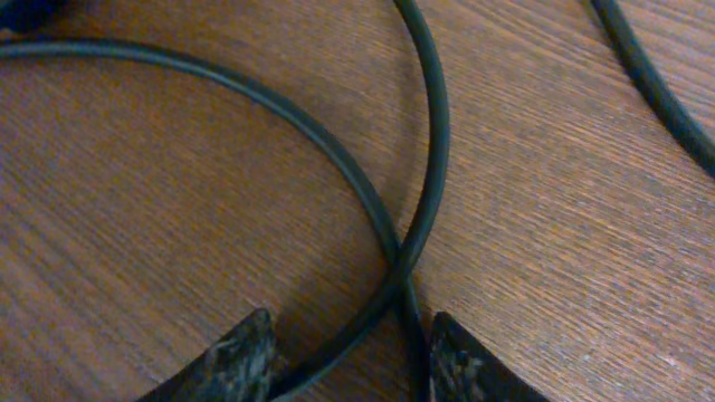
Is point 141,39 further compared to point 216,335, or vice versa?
point 141,39

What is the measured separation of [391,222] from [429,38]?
0.212 feet

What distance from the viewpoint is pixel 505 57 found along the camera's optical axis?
125 millimetres

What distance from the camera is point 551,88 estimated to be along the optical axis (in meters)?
0.122

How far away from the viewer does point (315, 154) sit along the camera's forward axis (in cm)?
11.8

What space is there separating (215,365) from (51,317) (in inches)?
3.10

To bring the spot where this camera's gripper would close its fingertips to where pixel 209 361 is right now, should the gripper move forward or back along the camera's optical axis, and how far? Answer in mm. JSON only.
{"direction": "back", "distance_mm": 30}

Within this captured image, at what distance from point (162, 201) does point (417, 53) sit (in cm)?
9.8

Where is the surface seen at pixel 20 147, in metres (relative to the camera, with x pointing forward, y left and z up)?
(0.120, 0.113, 0.018)

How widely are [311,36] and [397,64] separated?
0.106 ft

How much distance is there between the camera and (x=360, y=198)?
0.365ft

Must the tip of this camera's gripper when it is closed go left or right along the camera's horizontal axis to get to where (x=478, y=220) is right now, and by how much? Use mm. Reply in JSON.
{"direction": "right", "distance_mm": 38}

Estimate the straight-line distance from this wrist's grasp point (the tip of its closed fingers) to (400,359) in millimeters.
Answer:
18

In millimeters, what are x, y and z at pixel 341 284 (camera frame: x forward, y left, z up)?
(108, 5, -24)

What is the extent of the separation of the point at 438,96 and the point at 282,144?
5.3 cm

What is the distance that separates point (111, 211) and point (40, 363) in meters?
0.047

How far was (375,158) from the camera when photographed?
117 millimetres

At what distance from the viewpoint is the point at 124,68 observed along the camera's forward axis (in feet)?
0.414

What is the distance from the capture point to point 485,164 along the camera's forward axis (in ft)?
0.379

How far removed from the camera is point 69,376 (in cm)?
10.3

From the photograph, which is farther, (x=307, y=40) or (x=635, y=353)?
(x=307, y=40)

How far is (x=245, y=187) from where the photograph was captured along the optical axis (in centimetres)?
11.5

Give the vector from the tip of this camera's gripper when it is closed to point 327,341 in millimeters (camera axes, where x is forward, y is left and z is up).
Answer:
(8, 8, -6)

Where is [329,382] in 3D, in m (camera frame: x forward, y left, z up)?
(0.101, 0.008, -0.050)
